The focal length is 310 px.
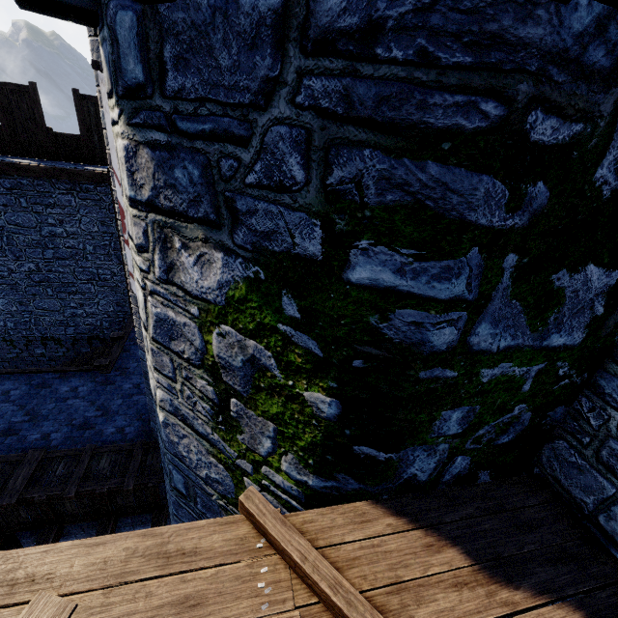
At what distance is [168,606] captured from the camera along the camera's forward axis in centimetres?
183

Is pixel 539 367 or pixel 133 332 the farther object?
pixel 133 332

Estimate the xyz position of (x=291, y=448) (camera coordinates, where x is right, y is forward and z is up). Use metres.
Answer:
(-0.16, 2.77, -1.25)

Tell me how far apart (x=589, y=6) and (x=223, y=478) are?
4.61 m

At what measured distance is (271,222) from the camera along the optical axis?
2033 mm

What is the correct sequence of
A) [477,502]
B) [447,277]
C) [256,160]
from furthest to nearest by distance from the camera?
[477,502]
[256,160]
[447,277]

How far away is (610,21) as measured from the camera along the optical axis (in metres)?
1.28

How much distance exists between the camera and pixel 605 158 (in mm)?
1590

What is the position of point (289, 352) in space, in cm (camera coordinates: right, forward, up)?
(-15, 237, -34)

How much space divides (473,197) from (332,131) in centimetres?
80

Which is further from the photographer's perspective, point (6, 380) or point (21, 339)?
point (21, 339)

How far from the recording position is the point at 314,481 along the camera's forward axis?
2.77 meters

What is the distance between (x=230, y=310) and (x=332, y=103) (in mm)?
1645

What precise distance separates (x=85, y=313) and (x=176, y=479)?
378 inches

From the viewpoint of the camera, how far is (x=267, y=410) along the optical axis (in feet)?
9.07

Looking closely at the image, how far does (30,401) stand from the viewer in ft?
25.3

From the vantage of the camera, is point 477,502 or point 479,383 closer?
point 479,383

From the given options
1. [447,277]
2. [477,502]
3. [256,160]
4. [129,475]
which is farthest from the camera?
[129,475]

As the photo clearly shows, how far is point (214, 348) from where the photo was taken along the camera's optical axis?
287 centimetres

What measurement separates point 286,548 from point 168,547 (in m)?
0.80

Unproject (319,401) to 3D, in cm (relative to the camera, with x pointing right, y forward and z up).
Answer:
(8, 237, -71)

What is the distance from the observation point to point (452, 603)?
6.63ft

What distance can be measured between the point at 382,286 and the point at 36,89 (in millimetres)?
12553
